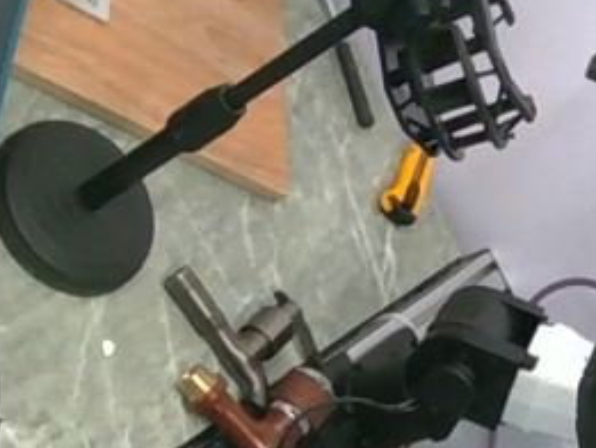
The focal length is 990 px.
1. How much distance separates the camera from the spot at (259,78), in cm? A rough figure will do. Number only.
51
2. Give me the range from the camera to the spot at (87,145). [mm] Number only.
613
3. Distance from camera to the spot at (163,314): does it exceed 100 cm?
Nope.
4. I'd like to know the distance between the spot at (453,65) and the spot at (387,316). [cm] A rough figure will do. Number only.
36
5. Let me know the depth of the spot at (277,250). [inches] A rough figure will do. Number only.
29
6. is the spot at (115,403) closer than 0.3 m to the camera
Nope.
